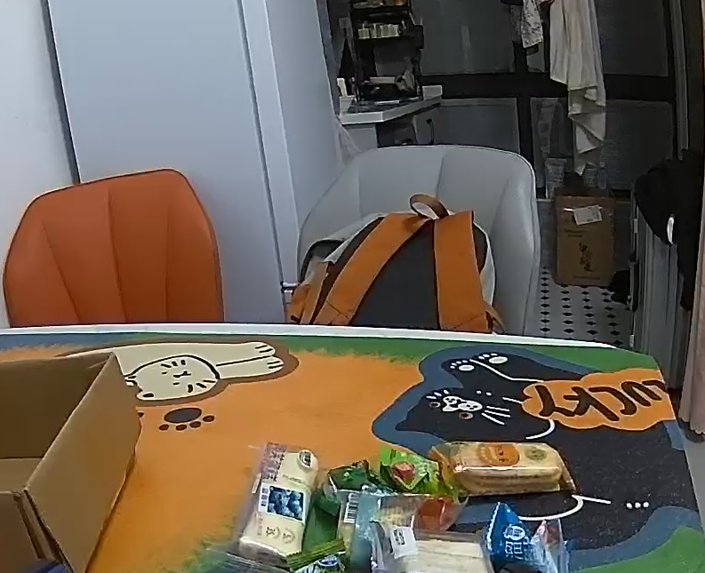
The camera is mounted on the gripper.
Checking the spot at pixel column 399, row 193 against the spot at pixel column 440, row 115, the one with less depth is the spot at pixel column 399, row 193.
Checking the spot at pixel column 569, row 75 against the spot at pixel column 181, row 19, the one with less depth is the spot at pixel column 181, row 19.
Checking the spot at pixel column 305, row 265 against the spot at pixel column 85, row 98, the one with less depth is the spot at pixel column 305, row 265.
